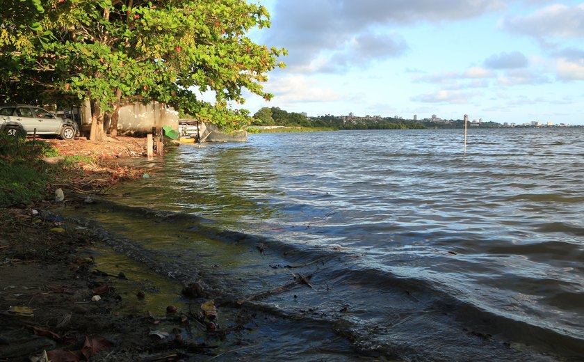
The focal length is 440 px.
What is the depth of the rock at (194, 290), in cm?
446.5
